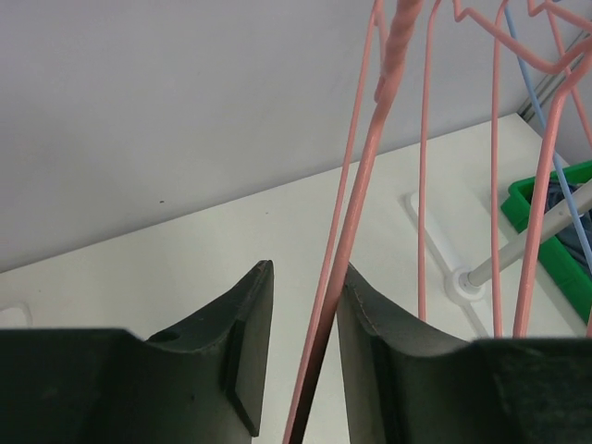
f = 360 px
Give the 3D distance separating the spot at (537, 30) and the spot at (301, 17). [cm] Format: JSON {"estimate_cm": 49.1}
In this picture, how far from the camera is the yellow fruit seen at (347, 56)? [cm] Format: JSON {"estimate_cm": null}
How do the spot at (1, 188) and the desk seen at (185, 250) compare, which is closer to the camera? Format: JSON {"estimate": "spot at (1, 188)"}
